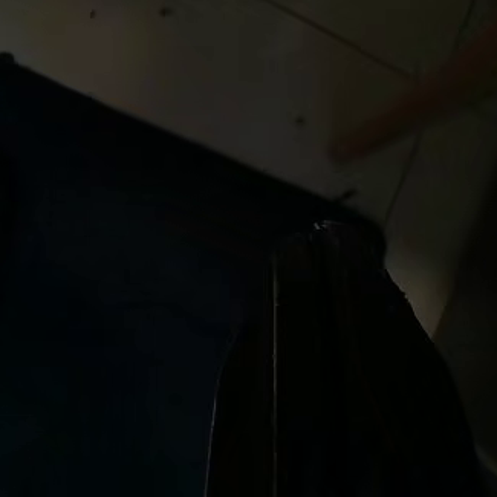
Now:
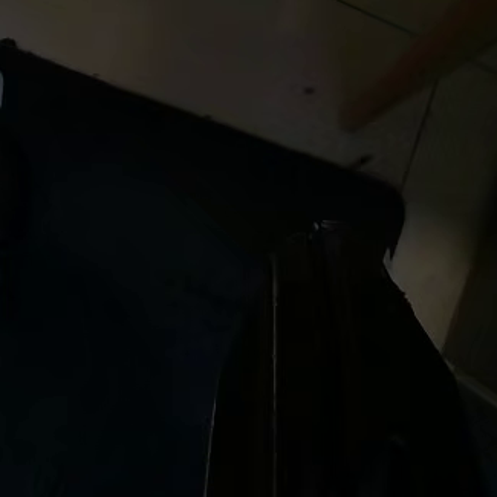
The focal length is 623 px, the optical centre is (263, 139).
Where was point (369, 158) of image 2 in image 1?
[354, 192]
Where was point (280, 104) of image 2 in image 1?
[271, 135]
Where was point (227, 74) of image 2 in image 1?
[220, 101]
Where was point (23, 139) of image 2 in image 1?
[14, 154]
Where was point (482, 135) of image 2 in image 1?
[465, 177]
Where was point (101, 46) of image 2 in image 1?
[98, 66]
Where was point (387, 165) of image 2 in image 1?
[371, 201]
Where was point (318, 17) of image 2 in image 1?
[314, 52]
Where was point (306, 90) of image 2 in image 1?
[297, 123]
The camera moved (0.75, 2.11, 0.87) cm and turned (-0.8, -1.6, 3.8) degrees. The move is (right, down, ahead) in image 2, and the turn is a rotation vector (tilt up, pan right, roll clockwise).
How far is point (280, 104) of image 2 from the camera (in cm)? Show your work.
Match in image 1: (271, 135)
Lens distortion: small
Corrected for the turn = (271, 135) rotated by (0.8, 1.6, -3.8) degrees = (288, 125)
Shift in y = 125 - 104 = 21 px
Pixels from centre = 125 - 139 = -14 px
Depth = (focal length * move down - pixels from centre * move ahead) / shift = (623 * 2.11 - (-14) * 0.87) / 21 = (1314.53 - (-12.18)) / 21 = 1326.71 / 21 = 63.2 cm
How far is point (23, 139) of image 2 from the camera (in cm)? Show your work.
Match in image 1: (14, 154)
Lens distortion: small
Corrected for the turn = (14, 154) rotated by (0.8, 1.6, -3.8) degrees = (35, 161)
Shift in y = 161 - 139 = 22 px
Pixels from centre = 161 - 139 = 22 px
Depth = (focal length * move down - pixels from centre * move ahead) / shift = (623 * 2.11 - 22 * 0.87) / 22 = (1314.53 - 19.14) / 22 = 1295.39 / 22 = 58.9 cm
